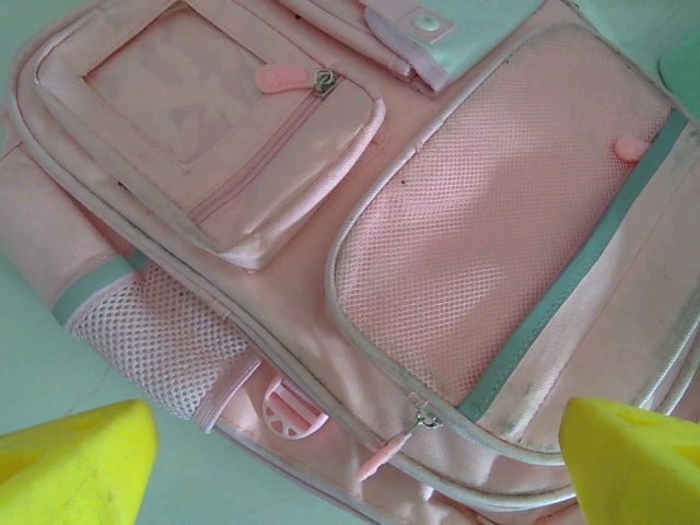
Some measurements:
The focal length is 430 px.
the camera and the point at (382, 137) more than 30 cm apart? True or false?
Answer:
false
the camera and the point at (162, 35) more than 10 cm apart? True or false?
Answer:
true
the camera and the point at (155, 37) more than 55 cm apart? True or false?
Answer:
false
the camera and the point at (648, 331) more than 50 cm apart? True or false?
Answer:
false
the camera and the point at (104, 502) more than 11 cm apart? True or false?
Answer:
false
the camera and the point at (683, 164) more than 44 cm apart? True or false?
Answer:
false
